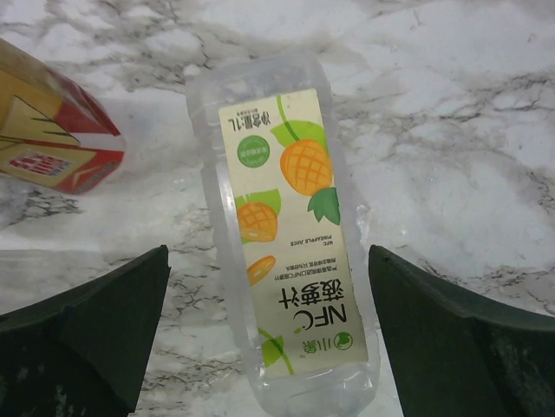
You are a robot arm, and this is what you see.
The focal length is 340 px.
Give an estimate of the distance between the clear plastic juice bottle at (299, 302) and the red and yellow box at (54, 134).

0.159 metres

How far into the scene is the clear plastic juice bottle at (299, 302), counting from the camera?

0.162 metres

